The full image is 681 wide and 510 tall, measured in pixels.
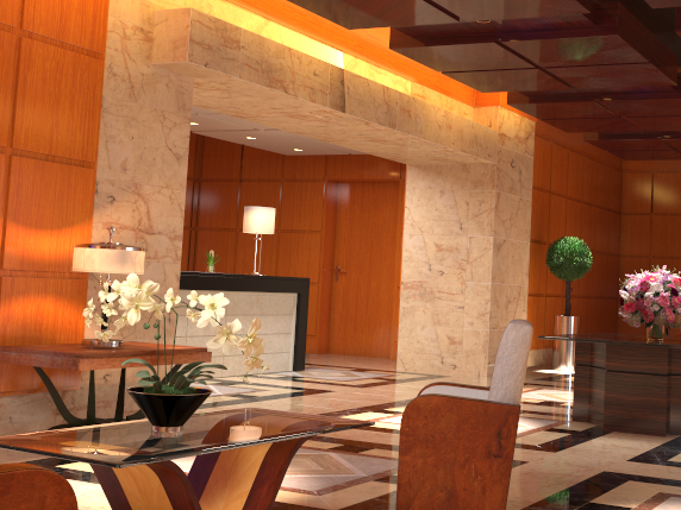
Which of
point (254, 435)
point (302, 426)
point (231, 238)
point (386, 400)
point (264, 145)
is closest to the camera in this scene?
point (254, 435)

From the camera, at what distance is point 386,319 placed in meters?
16.0

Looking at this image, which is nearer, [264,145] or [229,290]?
[229,290]

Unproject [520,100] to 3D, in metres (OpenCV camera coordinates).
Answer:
(2.09, -1.79, 12.03)

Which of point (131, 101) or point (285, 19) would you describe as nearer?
point (131, 101)

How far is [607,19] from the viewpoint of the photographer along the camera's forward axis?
28.1 feet

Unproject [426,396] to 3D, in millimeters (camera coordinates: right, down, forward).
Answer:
(413, 675, 5051)

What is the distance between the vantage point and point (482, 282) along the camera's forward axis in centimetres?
1344

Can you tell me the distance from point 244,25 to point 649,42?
12.1ft

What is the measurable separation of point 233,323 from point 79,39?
4.00m

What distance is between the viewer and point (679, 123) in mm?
12614

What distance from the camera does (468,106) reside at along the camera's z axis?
13475 millimetres

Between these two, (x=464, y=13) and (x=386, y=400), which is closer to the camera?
(x=464, y=13)

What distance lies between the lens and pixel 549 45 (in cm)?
907

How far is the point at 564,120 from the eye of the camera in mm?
12991

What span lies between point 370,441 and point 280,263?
364 inches

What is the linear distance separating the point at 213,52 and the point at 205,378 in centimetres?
443

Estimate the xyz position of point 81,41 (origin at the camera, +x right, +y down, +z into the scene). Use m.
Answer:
(-1.83, -1.53, 7.66)

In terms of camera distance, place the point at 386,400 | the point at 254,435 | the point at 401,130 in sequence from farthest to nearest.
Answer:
1. the point at 401,130
2. the point at 386,400
3. the point at 254,435

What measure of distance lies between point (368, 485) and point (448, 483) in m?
0.97

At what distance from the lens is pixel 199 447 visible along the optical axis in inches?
154

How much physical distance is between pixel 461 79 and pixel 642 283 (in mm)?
3139

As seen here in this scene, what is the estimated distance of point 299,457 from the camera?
678 centimetres
